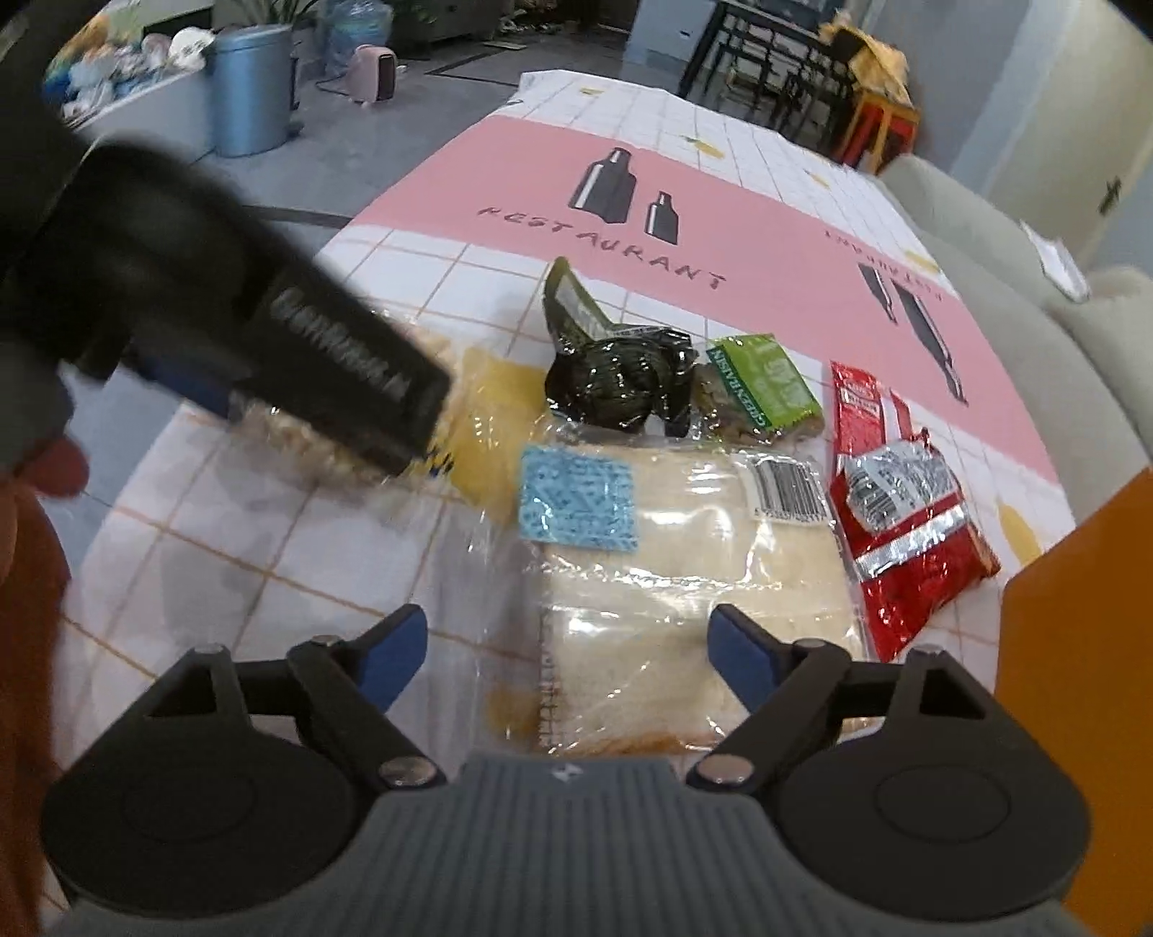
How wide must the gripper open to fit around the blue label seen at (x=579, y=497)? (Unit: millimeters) ~36 millimeters
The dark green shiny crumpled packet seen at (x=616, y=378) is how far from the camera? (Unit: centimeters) ~20.7 centimeters
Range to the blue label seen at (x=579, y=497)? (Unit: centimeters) ~16.6 centimeters
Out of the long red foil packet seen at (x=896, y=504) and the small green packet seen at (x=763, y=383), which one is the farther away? The small green packet
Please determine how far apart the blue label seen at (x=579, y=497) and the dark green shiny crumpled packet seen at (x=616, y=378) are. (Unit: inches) ~2.5 inches
